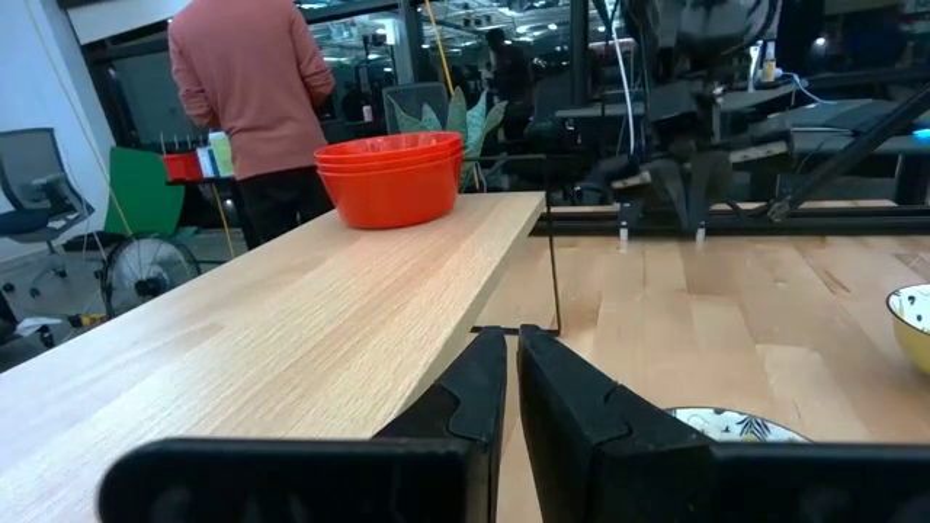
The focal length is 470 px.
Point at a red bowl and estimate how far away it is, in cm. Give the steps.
Pixel: (393, 198)
Edges: (333, 201), (456, 188)
Span in pixels = √((456 − 333)² + (201 − 188)²) = 124 px
Real span ≈ 9.8 cm
Depth = focal length × real span / span in pixels = 470 × 9.8 / 124 = 37.1 cm
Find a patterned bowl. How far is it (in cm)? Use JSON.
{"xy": [731, 426], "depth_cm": 27.1}
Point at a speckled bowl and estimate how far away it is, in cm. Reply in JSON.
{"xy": [906, 298], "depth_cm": 38.0}
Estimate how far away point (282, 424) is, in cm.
16.4
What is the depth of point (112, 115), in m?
4.21
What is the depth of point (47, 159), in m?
3.08
